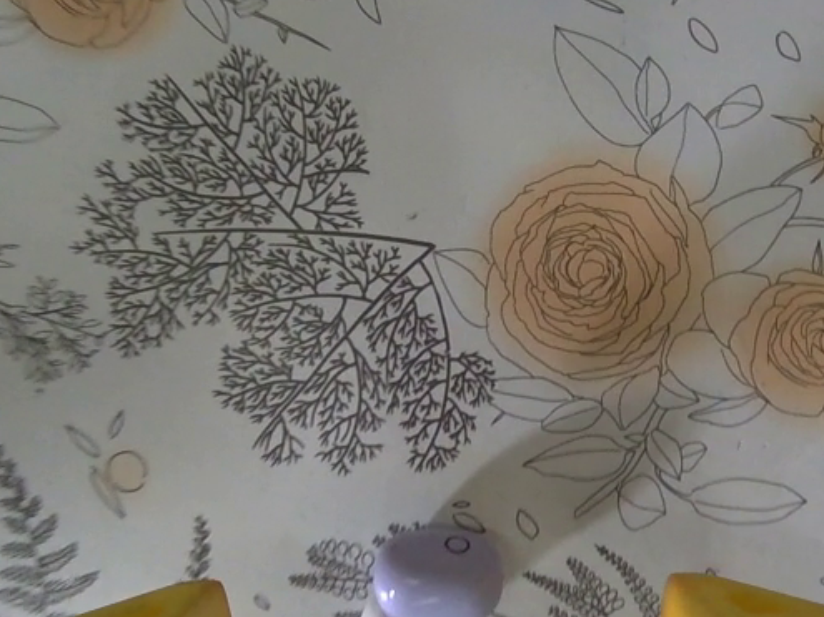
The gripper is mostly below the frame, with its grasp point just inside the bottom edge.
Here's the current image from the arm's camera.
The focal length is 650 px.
How far is the purple earbud seen at 435,579 from the end of the gripper fingers?
Answer:
About 0.009m
